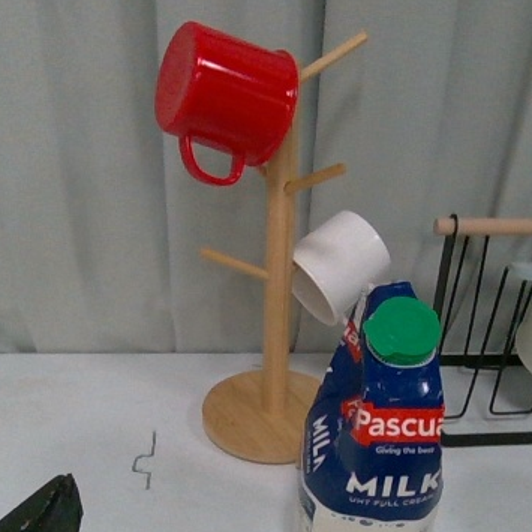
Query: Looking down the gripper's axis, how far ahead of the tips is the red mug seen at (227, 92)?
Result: 30.5 cm.
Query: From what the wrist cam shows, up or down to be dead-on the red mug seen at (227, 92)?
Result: Up.
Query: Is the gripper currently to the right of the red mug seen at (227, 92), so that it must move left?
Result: Yes.
